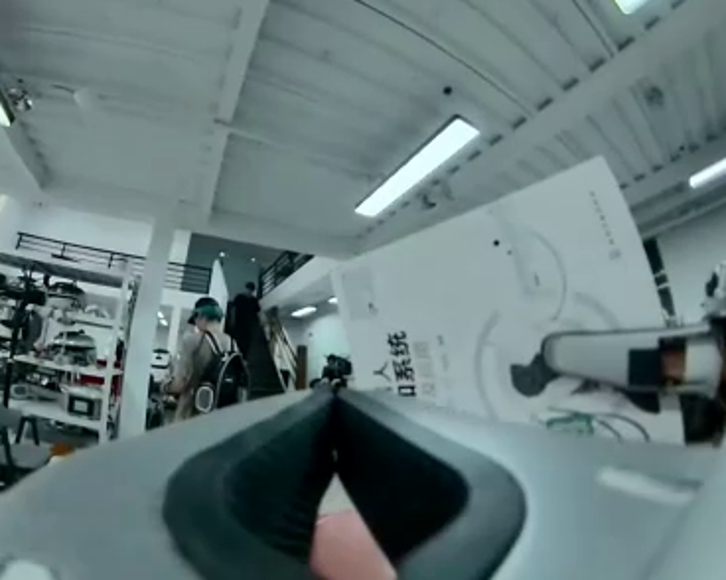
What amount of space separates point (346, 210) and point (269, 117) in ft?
4.89

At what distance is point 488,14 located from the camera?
3.784 ft

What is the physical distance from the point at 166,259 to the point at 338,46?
2483 millimetres

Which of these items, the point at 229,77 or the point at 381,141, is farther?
the point at 381,141

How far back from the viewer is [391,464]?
85 millimetres

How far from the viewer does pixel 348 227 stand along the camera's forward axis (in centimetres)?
358.1

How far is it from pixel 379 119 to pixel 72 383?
3103mm

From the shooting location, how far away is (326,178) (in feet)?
8.48

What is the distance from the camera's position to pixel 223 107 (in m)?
1.49

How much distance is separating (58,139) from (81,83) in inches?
31.18

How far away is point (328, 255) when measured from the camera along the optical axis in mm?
3666

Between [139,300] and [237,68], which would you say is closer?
[237,68]

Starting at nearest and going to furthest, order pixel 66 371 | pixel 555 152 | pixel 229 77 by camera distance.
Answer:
pixel 229 77, pixel 66 371, pixel 555 152

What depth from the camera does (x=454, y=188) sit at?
2575mm

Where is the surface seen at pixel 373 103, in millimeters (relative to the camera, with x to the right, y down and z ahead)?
(102, -1243, 1765)

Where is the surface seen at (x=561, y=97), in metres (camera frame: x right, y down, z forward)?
(1.446, -1.278, 1.664)

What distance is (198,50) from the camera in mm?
1208

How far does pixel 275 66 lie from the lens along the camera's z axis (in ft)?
4.62

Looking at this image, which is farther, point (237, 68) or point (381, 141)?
point (381, 141)

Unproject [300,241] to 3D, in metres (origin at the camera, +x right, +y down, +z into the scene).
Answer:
(-0.741, -0.576, 3.483)

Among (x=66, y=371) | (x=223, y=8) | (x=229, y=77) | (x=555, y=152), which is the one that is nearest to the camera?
(x=223, y=8)

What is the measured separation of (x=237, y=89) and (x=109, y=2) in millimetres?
906

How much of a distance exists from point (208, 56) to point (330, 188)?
1636 mm
